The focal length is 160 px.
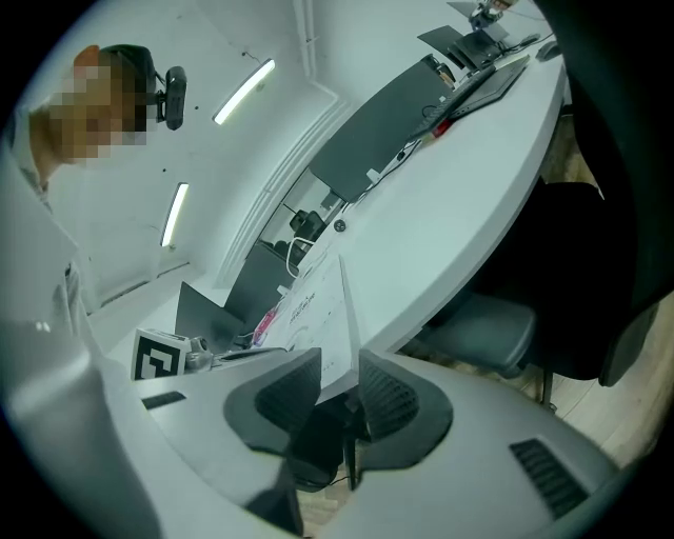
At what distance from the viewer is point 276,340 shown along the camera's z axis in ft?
1.33

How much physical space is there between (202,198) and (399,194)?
13.476 ft

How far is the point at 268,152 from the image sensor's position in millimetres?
2530

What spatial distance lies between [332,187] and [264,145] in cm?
317.8

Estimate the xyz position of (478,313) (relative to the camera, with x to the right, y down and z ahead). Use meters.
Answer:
(0.161, 0.049, 0.148)

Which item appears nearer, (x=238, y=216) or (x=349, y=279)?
(x=349, y=279)

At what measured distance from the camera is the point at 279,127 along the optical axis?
7.738 ft

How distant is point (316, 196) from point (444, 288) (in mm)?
3847

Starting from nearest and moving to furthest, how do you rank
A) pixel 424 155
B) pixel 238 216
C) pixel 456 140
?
pixel 456 140 < pixel 424 155 < pixel 238 216

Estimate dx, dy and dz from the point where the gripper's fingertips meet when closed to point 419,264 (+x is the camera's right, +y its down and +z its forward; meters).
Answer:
(0.077, -0.058, 0.025)

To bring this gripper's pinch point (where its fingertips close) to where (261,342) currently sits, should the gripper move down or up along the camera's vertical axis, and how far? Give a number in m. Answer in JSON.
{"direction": "down", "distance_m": 0.222}

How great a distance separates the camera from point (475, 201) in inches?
4.30

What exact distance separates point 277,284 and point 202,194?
3642 mm

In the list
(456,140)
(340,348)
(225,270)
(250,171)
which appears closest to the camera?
(340,348)

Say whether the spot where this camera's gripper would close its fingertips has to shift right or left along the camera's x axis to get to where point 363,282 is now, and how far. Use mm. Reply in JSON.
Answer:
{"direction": "right", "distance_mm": 37}

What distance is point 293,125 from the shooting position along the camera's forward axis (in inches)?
93.59

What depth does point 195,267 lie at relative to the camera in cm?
333.3

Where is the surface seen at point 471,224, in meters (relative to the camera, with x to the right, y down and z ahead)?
(0.104, -0.037, 0.103)

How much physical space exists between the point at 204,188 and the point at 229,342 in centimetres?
358.9

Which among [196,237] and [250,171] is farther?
[196,237]

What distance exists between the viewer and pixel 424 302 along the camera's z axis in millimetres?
114

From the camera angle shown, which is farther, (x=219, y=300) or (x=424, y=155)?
(x=219, y=300)

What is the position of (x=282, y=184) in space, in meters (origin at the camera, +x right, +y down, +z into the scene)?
(-1.211, -1.827, 3.022)

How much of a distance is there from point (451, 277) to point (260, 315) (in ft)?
2.93

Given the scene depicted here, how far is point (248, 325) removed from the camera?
2.688 feet

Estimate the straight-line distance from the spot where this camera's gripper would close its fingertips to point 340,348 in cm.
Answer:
3.7

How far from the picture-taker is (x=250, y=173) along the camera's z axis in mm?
2643
